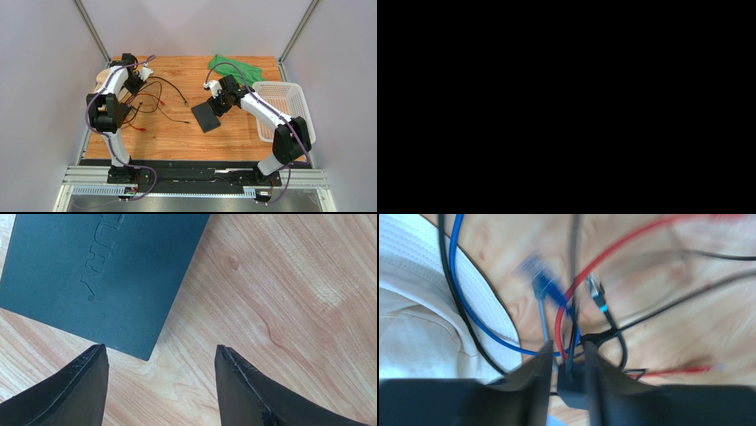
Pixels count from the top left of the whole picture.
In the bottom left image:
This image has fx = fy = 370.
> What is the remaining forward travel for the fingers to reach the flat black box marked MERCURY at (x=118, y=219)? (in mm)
Estimated 85 millimeters.
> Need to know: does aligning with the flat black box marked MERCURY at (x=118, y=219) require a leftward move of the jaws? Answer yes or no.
Yes
